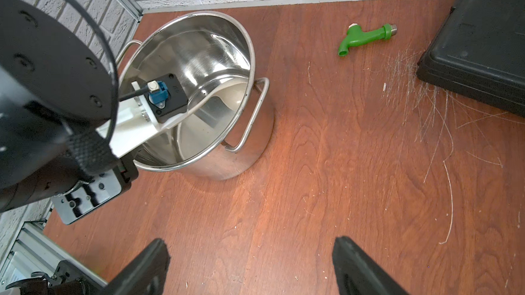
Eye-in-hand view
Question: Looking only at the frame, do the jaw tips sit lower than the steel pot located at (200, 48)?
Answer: yes

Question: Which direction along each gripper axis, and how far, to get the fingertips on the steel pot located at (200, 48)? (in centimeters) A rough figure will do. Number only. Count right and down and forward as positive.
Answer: [-11, -5, 40]

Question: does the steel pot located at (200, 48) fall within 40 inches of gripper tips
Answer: yes

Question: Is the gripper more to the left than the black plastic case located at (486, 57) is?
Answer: yes

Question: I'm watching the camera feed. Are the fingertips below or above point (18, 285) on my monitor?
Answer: above

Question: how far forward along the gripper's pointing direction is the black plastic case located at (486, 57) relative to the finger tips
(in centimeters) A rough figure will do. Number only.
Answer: 25

